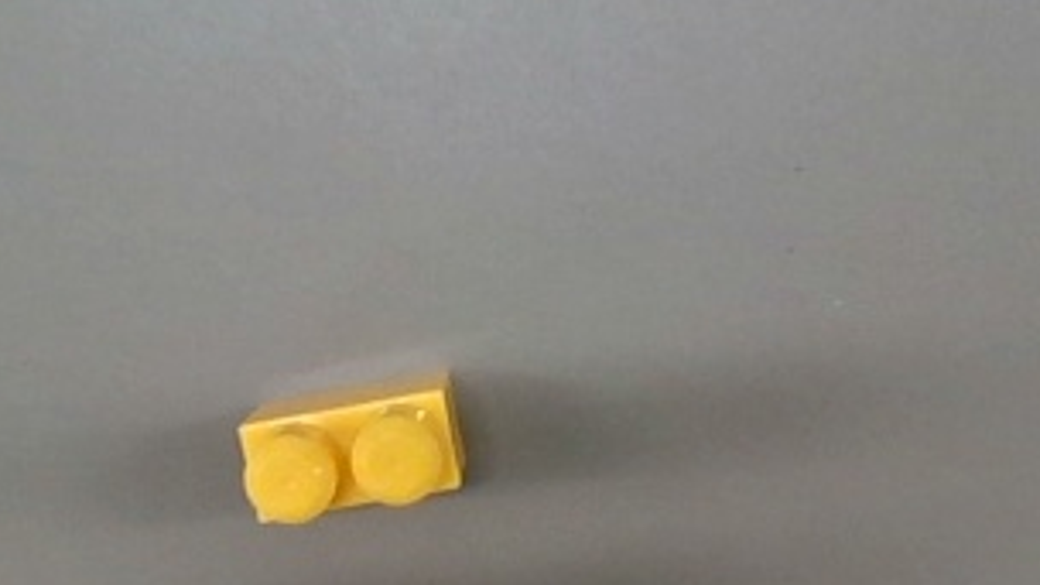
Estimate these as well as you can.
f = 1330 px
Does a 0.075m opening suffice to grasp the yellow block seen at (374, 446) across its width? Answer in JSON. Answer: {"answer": true}
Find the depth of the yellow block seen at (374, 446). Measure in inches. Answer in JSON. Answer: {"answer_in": 15.3}
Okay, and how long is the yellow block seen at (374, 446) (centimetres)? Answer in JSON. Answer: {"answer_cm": 6.4}
